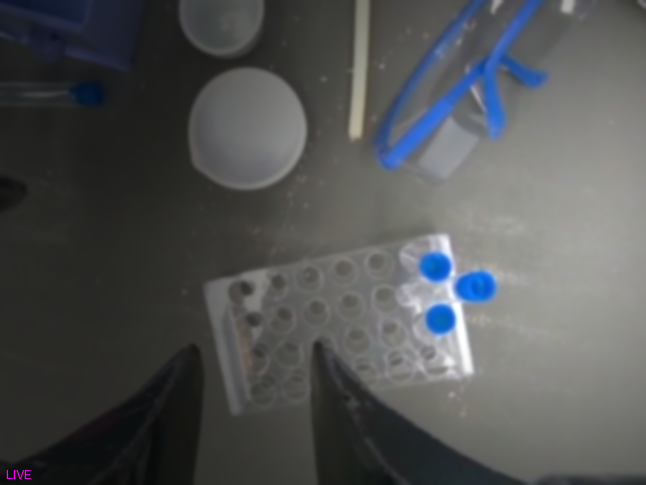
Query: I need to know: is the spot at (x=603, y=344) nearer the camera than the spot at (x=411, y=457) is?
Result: no
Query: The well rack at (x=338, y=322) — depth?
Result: about 34.3 cm
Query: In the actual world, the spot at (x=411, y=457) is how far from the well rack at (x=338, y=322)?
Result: about 26.3 cm
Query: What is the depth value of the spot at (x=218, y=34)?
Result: about 31.5 cm
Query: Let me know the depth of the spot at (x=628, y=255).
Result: about 33.7 cm
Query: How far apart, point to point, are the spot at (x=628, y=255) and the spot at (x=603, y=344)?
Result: about 5.2 cm
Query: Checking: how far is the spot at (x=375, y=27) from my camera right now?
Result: about 33.9 cm
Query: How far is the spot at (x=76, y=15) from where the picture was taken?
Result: about 34.1 cm
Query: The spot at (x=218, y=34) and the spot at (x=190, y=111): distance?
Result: about 5.0 cm
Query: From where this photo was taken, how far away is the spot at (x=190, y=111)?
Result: about 34.4 cm
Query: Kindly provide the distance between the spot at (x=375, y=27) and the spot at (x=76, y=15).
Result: about 17.6 cm
